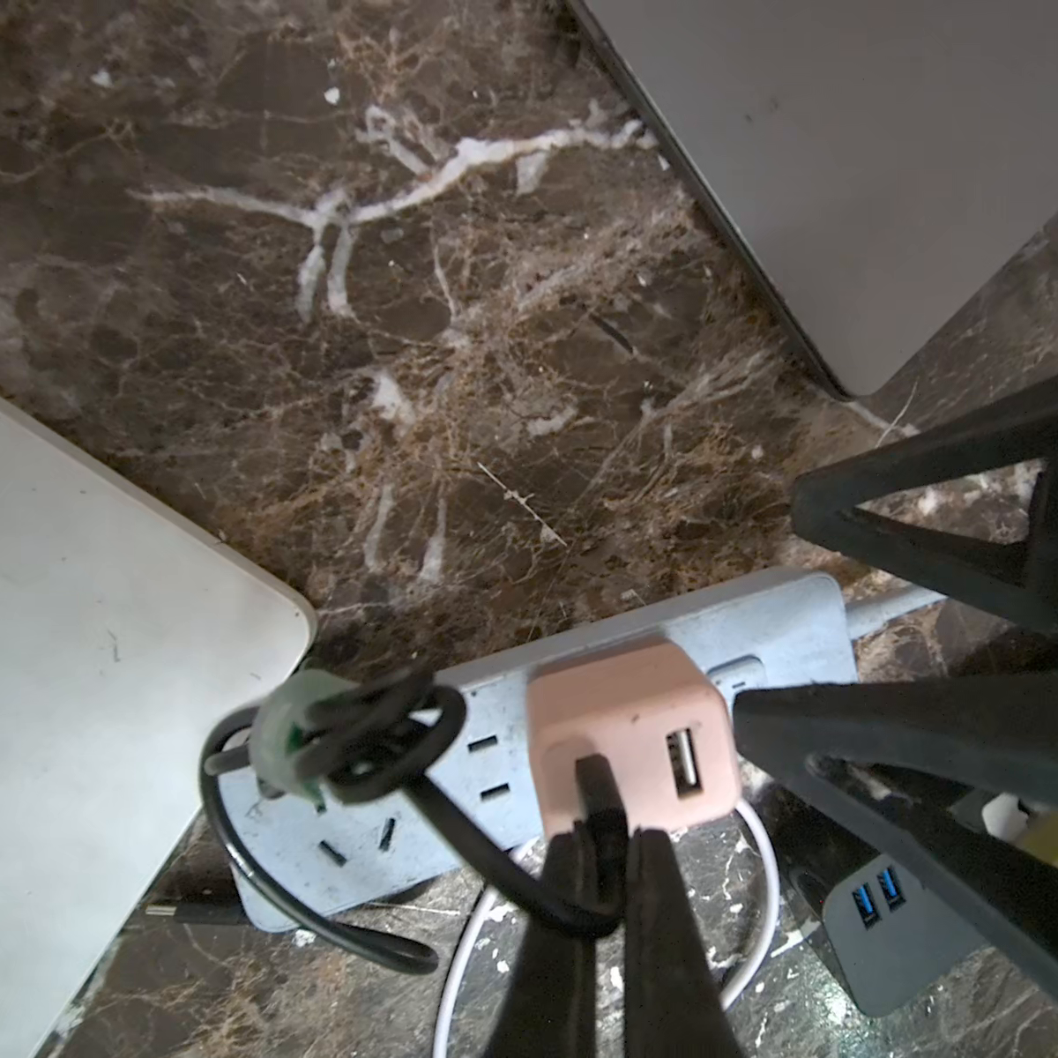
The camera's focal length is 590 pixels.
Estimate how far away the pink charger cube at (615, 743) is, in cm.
11.3
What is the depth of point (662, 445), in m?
0.188
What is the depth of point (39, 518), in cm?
14.2
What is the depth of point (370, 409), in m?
0.169
